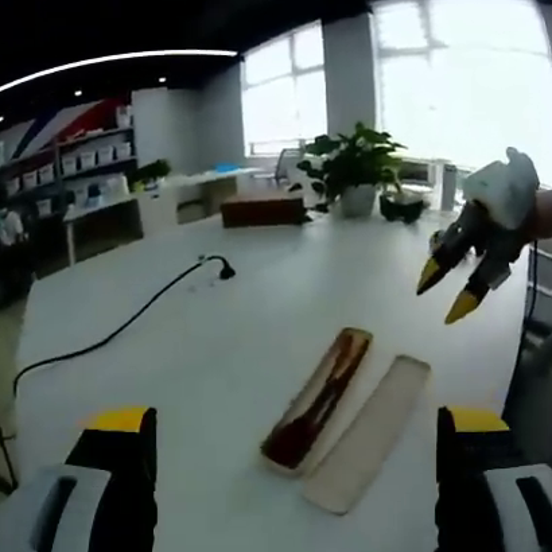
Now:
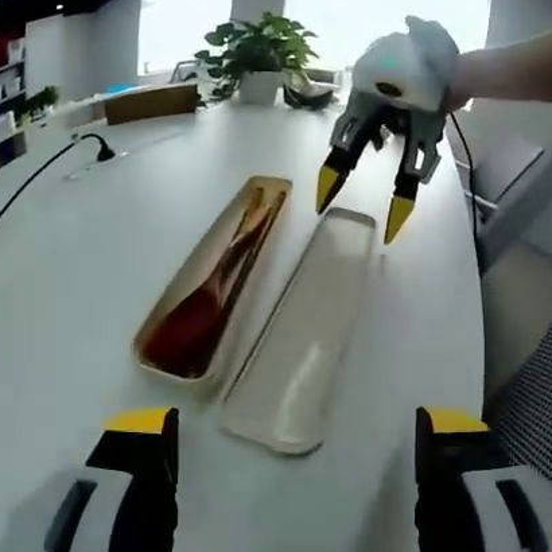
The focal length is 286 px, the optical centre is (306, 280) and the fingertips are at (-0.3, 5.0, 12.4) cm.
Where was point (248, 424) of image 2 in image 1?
[317, 493]
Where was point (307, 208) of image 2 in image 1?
[388, 345]
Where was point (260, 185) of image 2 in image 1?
[350, 333]
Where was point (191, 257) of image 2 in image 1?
[301, 393]
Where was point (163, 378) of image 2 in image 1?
[273, 466]
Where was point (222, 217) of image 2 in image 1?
[321, 364]
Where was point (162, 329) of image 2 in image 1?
[276, 437]
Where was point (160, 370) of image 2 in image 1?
[273, 462]
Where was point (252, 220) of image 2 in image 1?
[340, 368]
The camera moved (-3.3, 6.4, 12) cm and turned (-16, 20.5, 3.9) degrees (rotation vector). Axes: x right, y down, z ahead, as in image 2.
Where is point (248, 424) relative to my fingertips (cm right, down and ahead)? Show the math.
In image 1: (317, 493)
Lens distortion: too large to triangulate
Depth by eye ~ 13.1 cm
Right of the camera ~ -3.0 cm
Down from the camera ~ 7.4 cm
Offset = (right, down, depth) - fingertips = (-3.0, 7.4, 13.1) - (-0.3, 5.0, 12.4) = (-2.7, 2.4, 0.7) cm
Between the fingers? no
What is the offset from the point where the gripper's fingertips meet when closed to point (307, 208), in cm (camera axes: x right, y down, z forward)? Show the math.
In image 1: (388, 345)
Lens distortion: too large to triangulate
Depth by eye ~ 29.9 cm
Right of the camera ~ 0.1 cm
Down from the camera ~ -7.7 cm
Offset = (right, down, depth) - fingertips = (0.1, -7.7, 29.9) - (-0.3, 5.0, 12.4) = (0.4, -12.7, 17.5) cm
Between the fingers? no
